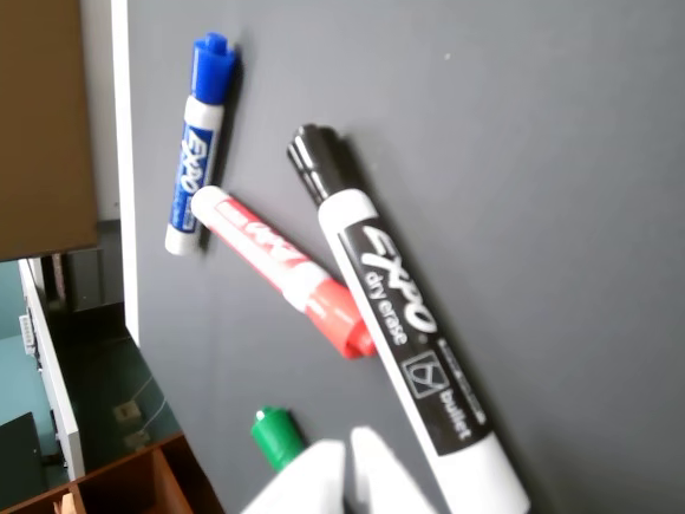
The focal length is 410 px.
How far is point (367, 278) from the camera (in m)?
0.109
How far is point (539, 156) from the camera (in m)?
0.087
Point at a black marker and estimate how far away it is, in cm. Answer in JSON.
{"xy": [395, 314], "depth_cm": 10.5}
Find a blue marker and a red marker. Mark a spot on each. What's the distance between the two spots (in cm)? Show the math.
Blue marker: at (196, 161), depth ≈ 20.4 cm
Red marker: at (284, 269), depth ≈ 14.7 cm
Difference in the image plane ≈ 7.0 cm
Depth difference = 20.4 − 14.7 = 5.7 cm
Straight-line distance = √(difference in the image plane² + depth difference²) = √(7.0² + 5.7²) = 9.0 cm
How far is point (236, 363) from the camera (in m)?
0.234
